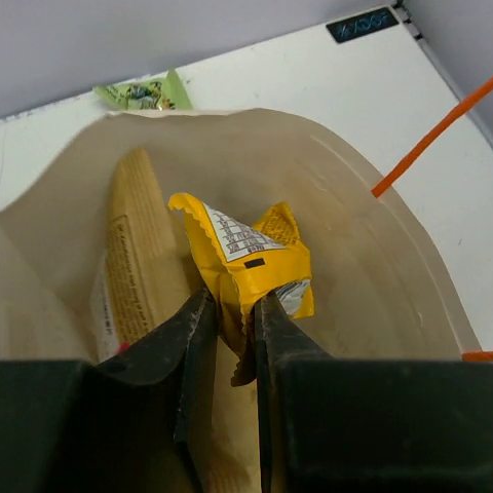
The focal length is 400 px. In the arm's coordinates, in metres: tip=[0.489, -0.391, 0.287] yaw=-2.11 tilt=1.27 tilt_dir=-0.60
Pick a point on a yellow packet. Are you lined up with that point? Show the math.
Yellow packet: pixel (243, 262)
Where the gripper would land, going straight down: (238, 295)
Offset right in the image ≈ -0.003 m
Offset up in the image ≈ 0.004 m
Image right, in the arm's axes = (cos(yaw), sin(yaw)) = (cos(-2.11), sin(-2.11)) = (-0.513, -0.858)
Image up, in the arm's axes = (-sin(yaw), cos(yaw)) = (0.858, -0.513)
Move = offset right × image right + offset up × image up = -0.003 × (-0.513, -0.858) + 0.004 × (0.858, -0.513) = (0.005, 0.001) m
New position = tip + move = (0.489, -0.391) + (0.005, 0.001) = (0.494, -0.390) m
Distance to move = √(0.005² + 0.001²) = 0.005 m
Lined up (within 0.02 m)? 0.005 < 0.02, so yes
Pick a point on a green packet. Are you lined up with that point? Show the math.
Green packet: pixel (163, 92)
Where the gripper would land, going straight down: (238, 295)
Offset right in the image ≈ -0.053 m
Offset up in the image ≈ 0.290 m
Image right, in the arm's axes = (cos(yaw), sin(yaw)) = (cos(-2.11), sin(-2.11)) = (-0.513, -0.858)
Image up, in the arm's axes = (-sin(yaw), cos(yaw)) = (0.858, -0.513)
Move = offset right × image right + offset up × image up = -0.053 × (-0.513, -0.858) + 0.290 × (0.858, -0.513) = (0.276, -0.103) m
New position = tip + move = (0.489, -0.391) + (0.276, -0.103) = (0.765, -0.494) m
Distance to move = √(0.276² + (-0.103)²) = 0.295 m
Lined up (within 0.02 m)? 0.295 ≥ 0.02, so no
